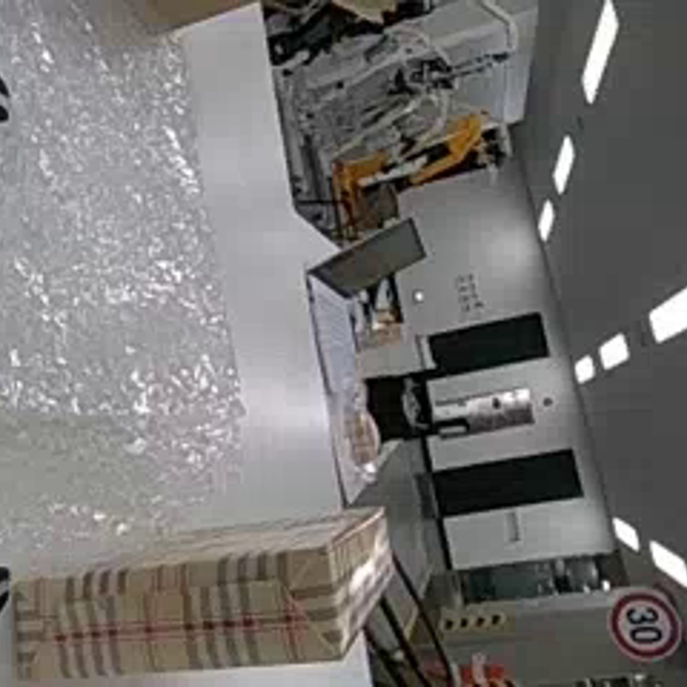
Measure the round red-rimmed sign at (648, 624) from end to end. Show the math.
Actual span ≈ 43.2 cm
Endpoints: (622, 651), (669, 604)
Apparent span = sqrt((669 - 622)^2 + (651 - 604)^2) = 66 px
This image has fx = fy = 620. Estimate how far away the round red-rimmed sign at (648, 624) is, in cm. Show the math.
Depth = focal length * actual span / apparent span = 620 * 43.2 / 66 = 405.8 cm
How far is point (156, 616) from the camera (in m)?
0.175
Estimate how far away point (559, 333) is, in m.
6.449
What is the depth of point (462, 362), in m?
6.662
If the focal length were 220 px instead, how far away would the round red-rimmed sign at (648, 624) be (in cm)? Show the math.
Depth = focal length * actual span / apparent span = 220 * 43.2 / 66 = 144.0 cm
